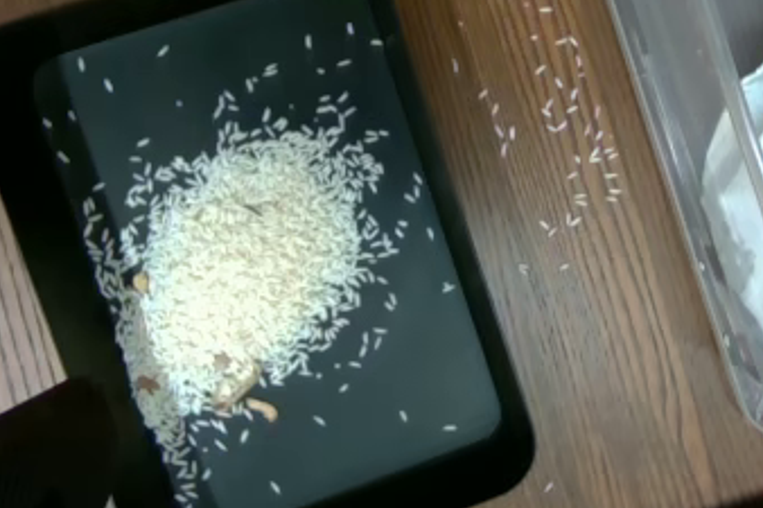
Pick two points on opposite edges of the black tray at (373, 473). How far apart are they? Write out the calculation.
Actual size ≈ 19.2 cm
Opposite edges: (51, 328), (455, 197)
Apparent size = √((455 − 51)² + (328 − 197)²) = 425 px
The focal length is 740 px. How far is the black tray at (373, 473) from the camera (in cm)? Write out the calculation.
Depth = focal length × actual size ÷ apparent size = 740 × 19.2 ÷ 425 = 33.4 cm
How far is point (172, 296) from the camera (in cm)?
35.4
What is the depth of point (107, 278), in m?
0.35
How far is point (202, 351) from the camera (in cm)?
35.7
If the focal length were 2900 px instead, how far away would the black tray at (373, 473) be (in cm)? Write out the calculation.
Depth = focal length × actual size ÷ apparent size = 2900 × 19.2 ÷ 425 = 131.0 cm
